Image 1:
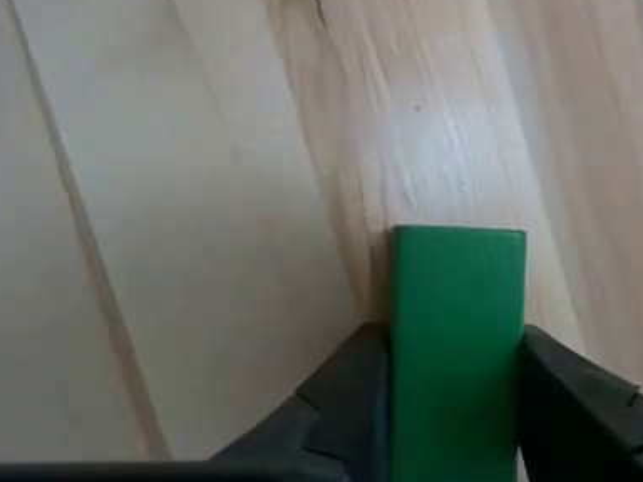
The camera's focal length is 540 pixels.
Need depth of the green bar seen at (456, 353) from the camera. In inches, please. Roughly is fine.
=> 4 inches
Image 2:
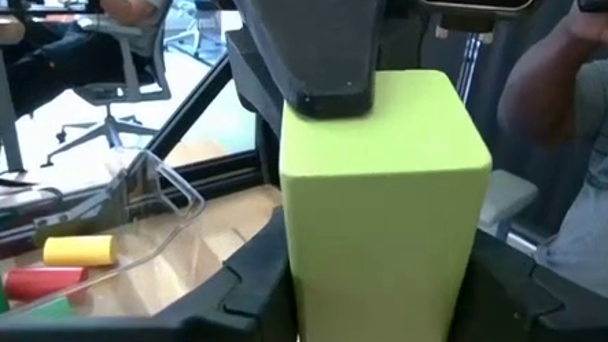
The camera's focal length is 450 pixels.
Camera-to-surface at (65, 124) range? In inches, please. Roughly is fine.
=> 100 inches
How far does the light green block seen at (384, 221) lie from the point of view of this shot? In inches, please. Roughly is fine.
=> 3 inches
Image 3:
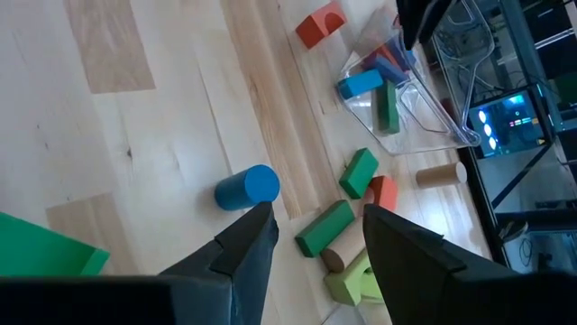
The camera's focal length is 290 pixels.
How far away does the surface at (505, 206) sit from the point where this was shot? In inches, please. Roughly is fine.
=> 110 inches
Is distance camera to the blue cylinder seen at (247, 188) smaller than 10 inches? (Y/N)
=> Y
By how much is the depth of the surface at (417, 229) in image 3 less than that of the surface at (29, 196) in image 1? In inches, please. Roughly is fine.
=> 1 inch
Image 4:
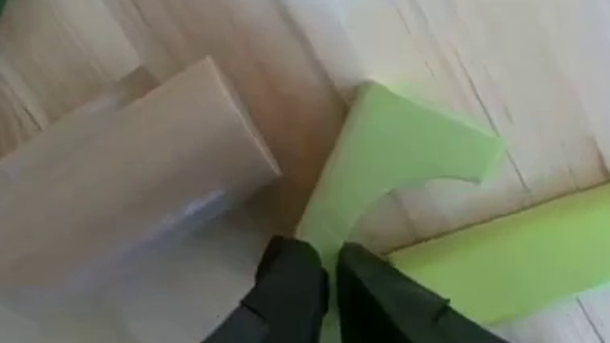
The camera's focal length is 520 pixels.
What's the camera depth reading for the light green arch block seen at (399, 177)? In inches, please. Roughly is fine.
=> 4 inches
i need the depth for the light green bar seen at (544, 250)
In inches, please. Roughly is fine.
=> 5 inches
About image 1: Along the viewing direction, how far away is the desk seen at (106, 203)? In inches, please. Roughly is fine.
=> 4 inches
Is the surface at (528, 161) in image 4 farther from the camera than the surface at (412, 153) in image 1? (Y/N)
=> Y
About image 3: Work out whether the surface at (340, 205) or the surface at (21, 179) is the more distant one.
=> the surface at (340, 205)
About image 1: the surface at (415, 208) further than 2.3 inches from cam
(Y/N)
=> Y
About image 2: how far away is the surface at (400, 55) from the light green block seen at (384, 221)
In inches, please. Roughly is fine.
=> 3 inches
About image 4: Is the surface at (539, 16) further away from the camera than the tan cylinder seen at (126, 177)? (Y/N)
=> Y
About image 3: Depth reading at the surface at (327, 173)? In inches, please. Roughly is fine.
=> 13 inches
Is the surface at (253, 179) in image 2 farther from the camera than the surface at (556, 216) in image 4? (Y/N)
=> Y
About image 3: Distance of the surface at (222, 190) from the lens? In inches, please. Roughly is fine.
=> 9 inches
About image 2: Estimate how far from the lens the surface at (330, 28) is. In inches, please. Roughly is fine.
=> 3 inches
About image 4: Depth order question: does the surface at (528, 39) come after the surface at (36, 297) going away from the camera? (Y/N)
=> Y
